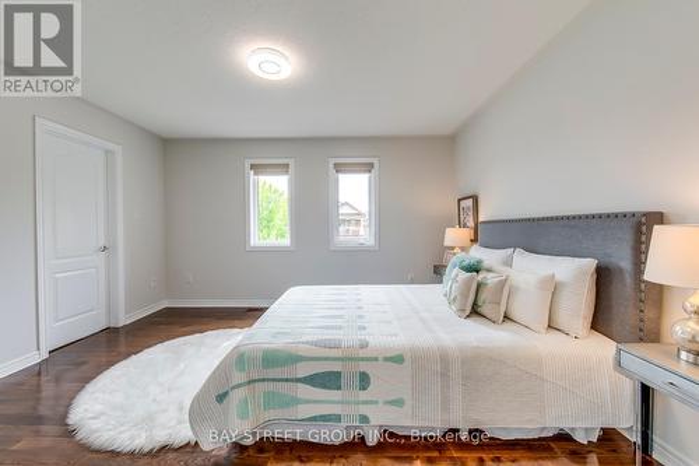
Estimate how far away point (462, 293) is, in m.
2.125
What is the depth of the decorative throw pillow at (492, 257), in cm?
258.2
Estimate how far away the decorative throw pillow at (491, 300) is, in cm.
203.1
